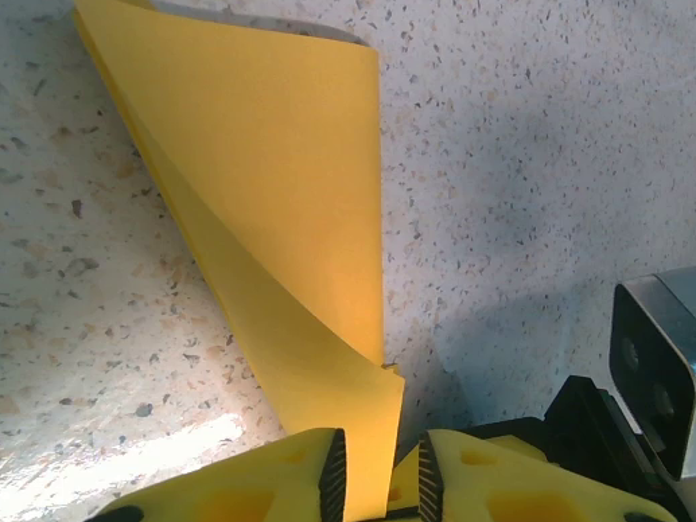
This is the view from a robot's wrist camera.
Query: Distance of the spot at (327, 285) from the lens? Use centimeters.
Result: Approximately 15.0cm.
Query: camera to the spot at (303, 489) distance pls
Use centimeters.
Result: 6.9cm or so.
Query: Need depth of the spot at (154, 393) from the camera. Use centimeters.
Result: Depth: 12.5cm.
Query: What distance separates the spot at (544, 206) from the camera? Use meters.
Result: The spot at (544, 206) sits about 0.228m away.
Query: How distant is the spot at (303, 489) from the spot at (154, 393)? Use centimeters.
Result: About 6.9cm apart.
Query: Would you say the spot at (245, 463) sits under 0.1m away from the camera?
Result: yep
